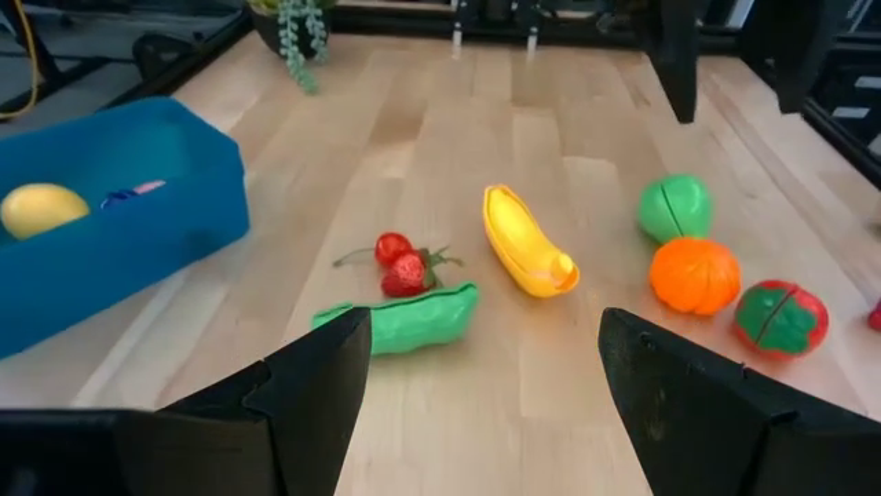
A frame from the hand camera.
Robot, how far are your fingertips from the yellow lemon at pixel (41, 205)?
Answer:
~0.326 m
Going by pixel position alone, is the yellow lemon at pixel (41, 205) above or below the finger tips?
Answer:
above
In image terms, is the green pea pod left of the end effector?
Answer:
yes
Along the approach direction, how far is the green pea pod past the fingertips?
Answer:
~0.116 m
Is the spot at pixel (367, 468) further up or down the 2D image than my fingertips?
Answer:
down
